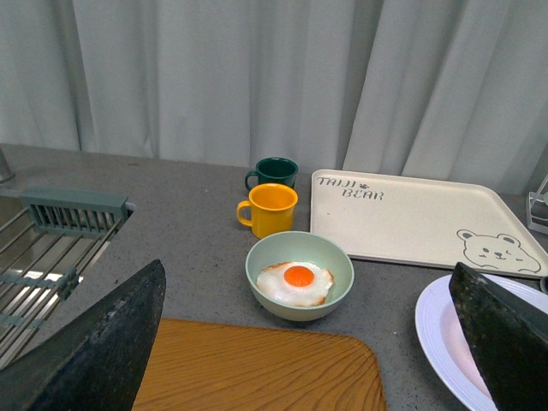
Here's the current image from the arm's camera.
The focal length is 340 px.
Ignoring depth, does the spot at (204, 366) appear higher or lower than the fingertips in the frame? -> lower
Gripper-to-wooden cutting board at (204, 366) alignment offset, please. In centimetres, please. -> left 8.2 cm and down 25.2 cm
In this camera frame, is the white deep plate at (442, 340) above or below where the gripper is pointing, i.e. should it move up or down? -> down
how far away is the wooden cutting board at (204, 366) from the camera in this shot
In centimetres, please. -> 35.6 cm
